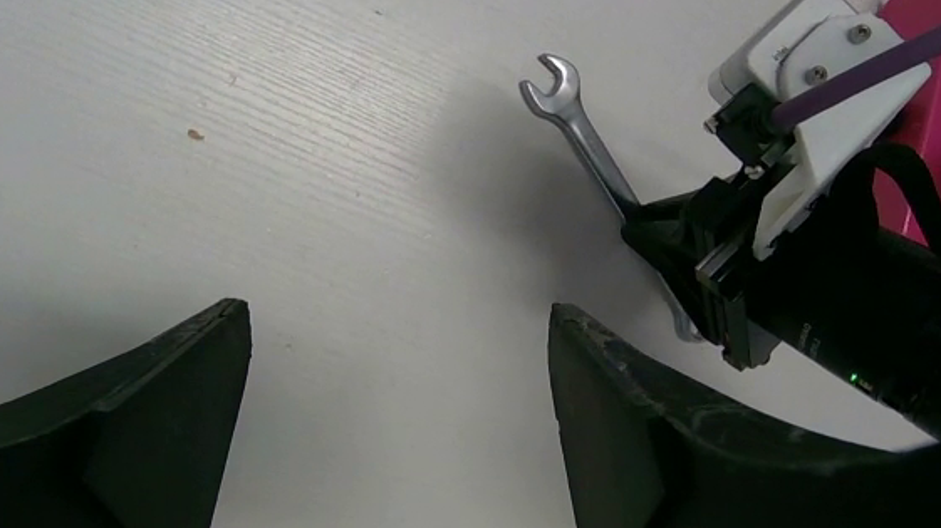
Question: The wrench, relative to the gripper: left side or right side?
A) right
B) left
Answer: A)

Question: how far is the wrench in front of gripper along the direction its pointing
A) 0.376 metres
B) 0.189 metres
Answer: B)

